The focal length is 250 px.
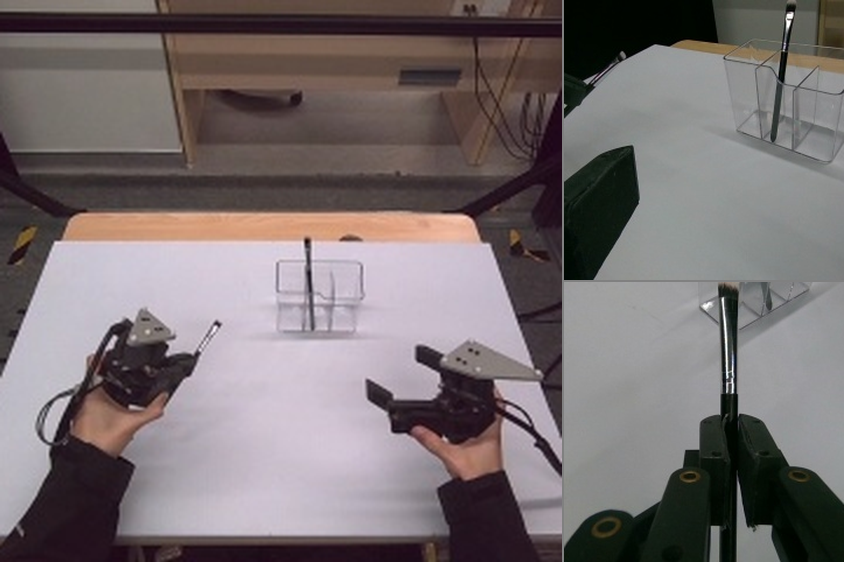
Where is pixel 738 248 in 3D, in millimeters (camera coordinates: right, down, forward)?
(29, 91, 212)

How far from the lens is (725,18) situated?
1673mm

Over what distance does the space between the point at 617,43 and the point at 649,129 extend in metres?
1.26

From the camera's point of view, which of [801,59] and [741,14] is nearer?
[801,59]

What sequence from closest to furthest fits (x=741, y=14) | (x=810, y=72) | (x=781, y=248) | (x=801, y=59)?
(x=781, y=248) < (x=810, y=72) < (x=801, y=59) < (x=741, y=14)

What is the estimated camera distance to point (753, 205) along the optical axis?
240mm

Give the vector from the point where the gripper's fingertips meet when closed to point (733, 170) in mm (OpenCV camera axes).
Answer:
(14, 28, 169)

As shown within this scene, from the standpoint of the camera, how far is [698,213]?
248 millimetres

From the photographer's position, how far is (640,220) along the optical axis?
258mm

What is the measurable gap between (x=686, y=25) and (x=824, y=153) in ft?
5.06

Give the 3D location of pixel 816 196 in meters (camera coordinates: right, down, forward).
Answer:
(0.107, 0.054, 0.230)

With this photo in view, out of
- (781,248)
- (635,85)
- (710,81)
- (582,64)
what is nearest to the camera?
(781,248)

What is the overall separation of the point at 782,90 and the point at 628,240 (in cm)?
20.3

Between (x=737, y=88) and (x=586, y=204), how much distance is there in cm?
23.8

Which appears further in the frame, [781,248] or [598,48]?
[598,48]

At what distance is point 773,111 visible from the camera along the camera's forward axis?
264mm

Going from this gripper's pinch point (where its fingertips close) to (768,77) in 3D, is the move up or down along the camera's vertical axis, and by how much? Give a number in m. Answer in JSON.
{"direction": "up", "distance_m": 0.067}

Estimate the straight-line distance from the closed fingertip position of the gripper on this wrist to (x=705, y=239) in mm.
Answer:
141

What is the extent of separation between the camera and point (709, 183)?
0.27m

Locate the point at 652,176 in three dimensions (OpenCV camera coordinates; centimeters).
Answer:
(-5.9, 4.3, 30.2)

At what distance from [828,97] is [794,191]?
0.10m

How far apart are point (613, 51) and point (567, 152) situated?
1.22 meters

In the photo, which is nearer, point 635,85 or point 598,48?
point 635,85

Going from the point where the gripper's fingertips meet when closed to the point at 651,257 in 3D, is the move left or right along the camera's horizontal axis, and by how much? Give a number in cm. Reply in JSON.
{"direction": "left", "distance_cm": 6.5}

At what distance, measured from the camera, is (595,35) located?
135.6 cm

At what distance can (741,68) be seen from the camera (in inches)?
10.18

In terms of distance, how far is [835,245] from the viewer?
0.19 metres
